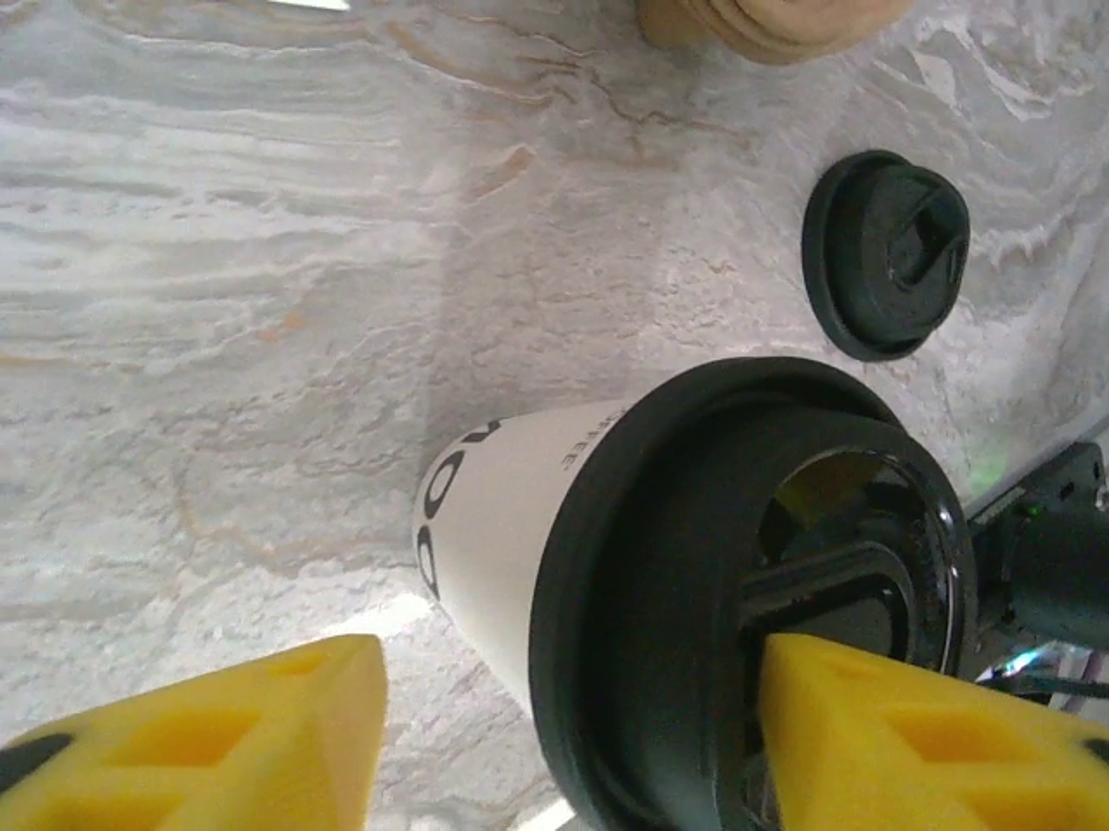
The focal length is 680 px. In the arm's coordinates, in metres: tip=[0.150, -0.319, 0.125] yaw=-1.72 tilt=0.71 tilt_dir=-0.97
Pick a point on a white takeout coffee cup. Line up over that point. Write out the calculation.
White takeout coffee cup: at (494, 539)
Where the gripper would land: (571, 671)
Error right in the picture ~ 0.007 m (measured in the arm's xy plane; from this camera angle, the point appears left of the landing spot)
Error up in the picture ~ 0.011 m
Picture right, in the arm's axes = (cos(yaw), sin(yaw)) = (cos(-1.72), sin(-1.72)) = (-0.149, -0.989)
Picture up, in the arm's axes = (-sin(yaw), cos(yaw)) = (0.989, -0.149)
Move = error right * picture right + error up * picture up = 0.007 * (-0.149, -0.989) + 0.011 * (0.989, -0.149) = (0.010, -0.009) m
Goal = tip + move = (0.150, -0.319) + (0.010, -0.009) = (0.160, -0.328) m
Distance to move = sqrt(0.010**2 + (-0.009)**2) = 0.013 m
Lined up before the move (within 0.02 m)? 0.013 < 0.02, so yes
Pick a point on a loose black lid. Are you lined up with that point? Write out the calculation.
Loose black lid: at (889, 251)
Where the gripper would land: (571, 671)
Error right in the picture ~ 0.205 m
Error up in the picture ~ 0.104 m
Picture right, in the arm's axes = (cos(yaw), sin(yaw)) = (cos(-1.72), sin(-1.72)) = (-0.149, -0.989)
Picture up, in the arm's axes = (-sin(yaw), cos(yaw)) = (0.989, -0.149)
Move = error right * picture right + error up * picture up = 0.205 * (-0.149, -0.989) + 0.104 * (0.989, -0.149) = (0.072, -0.218) m
Goal = tip + move = (0.150, -0.319) + (0.072, -0.218) = (0.222, -0.537) m
Distance to move = sqrt(0.072**2 + (-0.218)**2) = 0.230 m
Lined up (within 0.02 m)? 0.230 >= 0.02, so no
